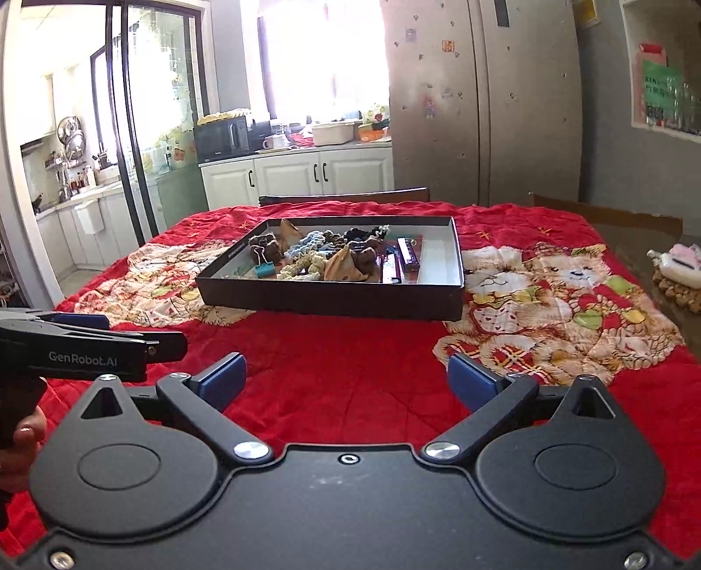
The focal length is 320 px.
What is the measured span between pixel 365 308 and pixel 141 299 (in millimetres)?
349

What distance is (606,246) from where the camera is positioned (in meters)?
0.408

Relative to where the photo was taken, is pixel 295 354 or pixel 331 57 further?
pixel 331 57

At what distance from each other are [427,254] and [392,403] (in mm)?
265

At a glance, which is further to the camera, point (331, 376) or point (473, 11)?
point (473, 11)

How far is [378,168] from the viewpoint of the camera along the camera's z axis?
180.6 cm

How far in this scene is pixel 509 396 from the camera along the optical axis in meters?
0.073

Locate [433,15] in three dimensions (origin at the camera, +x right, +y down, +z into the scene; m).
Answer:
(0.369, -1.131, 1.047)

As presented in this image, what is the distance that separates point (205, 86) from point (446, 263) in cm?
252.9

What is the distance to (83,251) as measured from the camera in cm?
259.8

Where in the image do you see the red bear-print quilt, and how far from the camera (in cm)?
(341,373), 27.7 cm

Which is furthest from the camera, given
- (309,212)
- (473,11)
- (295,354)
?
(473,11)

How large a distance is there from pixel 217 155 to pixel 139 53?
106.7cm

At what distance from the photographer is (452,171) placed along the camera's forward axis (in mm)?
1375

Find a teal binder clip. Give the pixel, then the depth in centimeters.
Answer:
(264, 270), 44.0 centimeters

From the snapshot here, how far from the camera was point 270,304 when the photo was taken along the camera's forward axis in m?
0.372

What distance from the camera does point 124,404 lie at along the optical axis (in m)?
0.061

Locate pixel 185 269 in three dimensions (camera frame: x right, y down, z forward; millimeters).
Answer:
(-275, -10, 507)

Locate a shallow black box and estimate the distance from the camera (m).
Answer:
[333, 302], 0.348 m

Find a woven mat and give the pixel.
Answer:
(670,290)

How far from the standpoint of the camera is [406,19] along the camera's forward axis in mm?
1082
